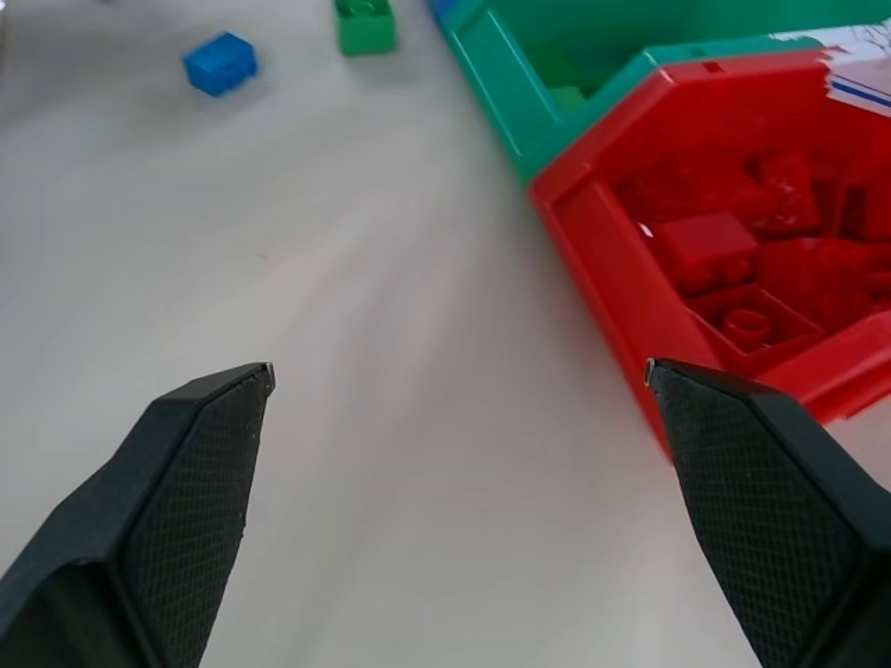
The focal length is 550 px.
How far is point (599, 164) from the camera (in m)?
0.207
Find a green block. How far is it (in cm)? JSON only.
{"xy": [366, 21], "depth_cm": 28.1}
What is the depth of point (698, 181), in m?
0.211
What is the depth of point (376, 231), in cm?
23.9
